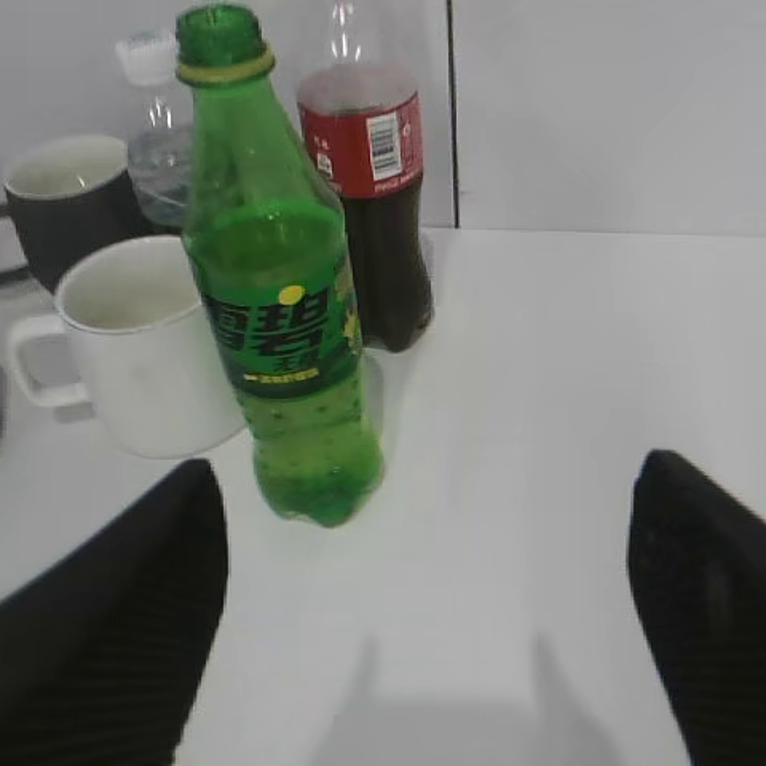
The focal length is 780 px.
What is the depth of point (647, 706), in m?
0.302
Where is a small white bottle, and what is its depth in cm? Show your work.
Pixel: (160, 134)
Endpoints: (150, 33), (169, 231)
Apparent size = √((169 - 150)² + (231 - 33)²) = 199 px
True size ≈ 9.8 cm
Depth = focal length · true size / apparent size = 780 · 9.8 / 199 = 38.4 cm
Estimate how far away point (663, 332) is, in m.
0.461
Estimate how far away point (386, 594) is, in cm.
34.1
